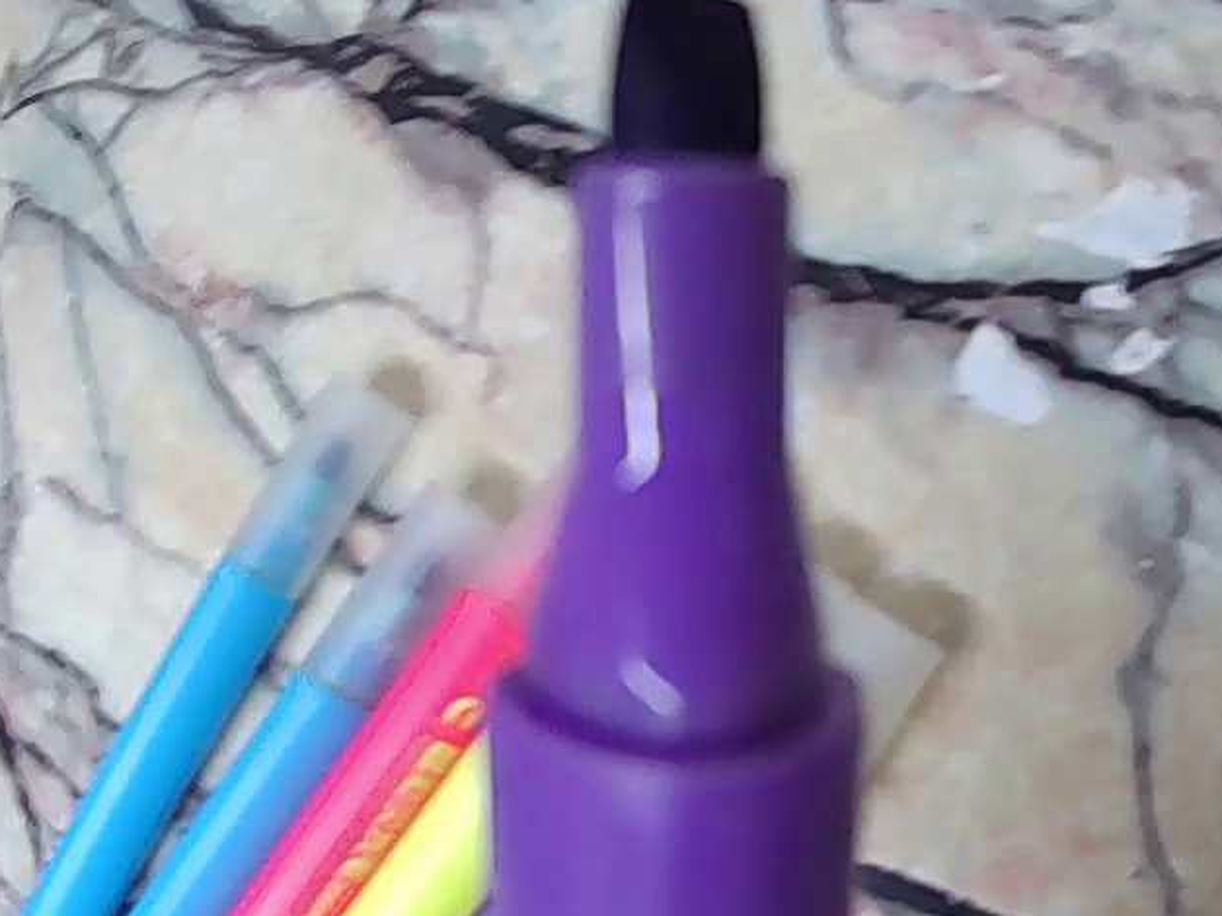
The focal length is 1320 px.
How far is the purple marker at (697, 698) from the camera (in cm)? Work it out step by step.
True size ≈ 1.3 cm
Edge pixels: (494, 698), (854, 698)
Size in pixels = 854 − 494 = 360 px
Depth = focal length × true size ÷ size in pixels = 1320 × 1.3 ÷ 360 = 4.8 cm
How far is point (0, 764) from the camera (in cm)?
22.9
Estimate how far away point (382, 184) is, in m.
0.23
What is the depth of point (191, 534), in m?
0.22
